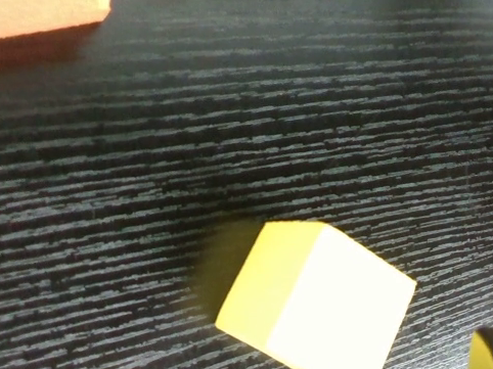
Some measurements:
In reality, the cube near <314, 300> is 0.050 m wide.
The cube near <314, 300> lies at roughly 0.160 m from the camera.
